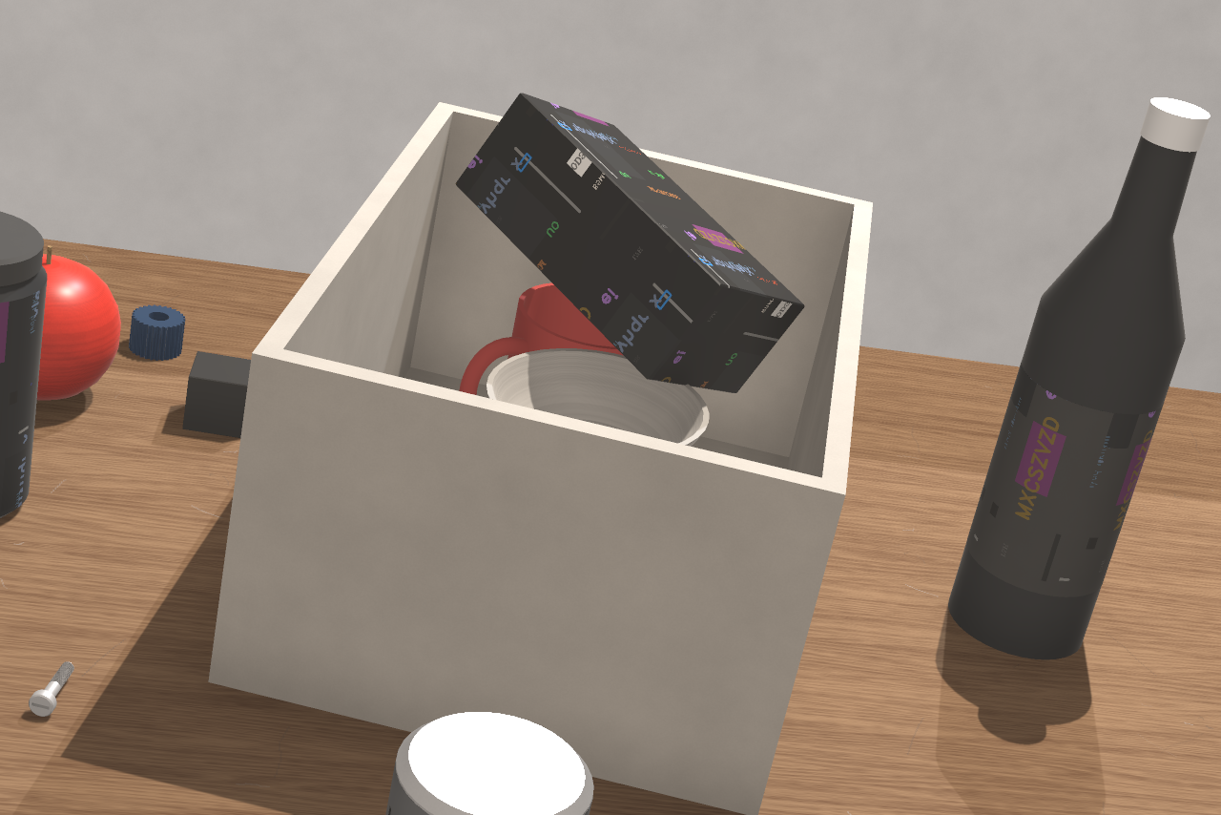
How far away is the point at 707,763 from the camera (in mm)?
979

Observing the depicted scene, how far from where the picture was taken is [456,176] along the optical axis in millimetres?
1274

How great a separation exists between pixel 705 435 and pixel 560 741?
0.520 metres

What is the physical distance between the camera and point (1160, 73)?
4.998 ft

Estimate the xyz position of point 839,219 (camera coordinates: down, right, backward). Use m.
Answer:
(-0.109, 0.133, -1.252)

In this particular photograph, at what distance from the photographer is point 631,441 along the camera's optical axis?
36.21 inches

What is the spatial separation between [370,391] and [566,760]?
201 mm

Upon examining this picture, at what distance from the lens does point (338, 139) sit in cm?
147.8

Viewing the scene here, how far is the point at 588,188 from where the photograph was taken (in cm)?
111.9

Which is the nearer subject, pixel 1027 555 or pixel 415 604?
pixel 415 604

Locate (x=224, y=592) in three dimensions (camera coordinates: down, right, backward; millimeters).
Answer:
(83, -174, -977)

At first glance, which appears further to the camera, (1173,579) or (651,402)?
(1173,579)

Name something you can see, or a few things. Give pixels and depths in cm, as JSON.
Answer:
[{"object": "gear", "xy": [156, 332], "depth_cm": 127.1}, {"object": "cube", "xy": [217, 394], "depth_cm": 120.0}]

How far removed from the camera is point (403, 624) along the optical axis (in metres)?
0.971

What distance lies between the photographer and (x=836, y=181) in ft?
5.031

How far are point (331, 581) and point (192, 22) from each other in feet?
1.935

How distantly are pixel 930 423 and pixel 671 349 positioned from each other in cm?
37.2

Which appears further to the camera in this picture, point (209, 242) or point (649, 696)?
point (209, 242)
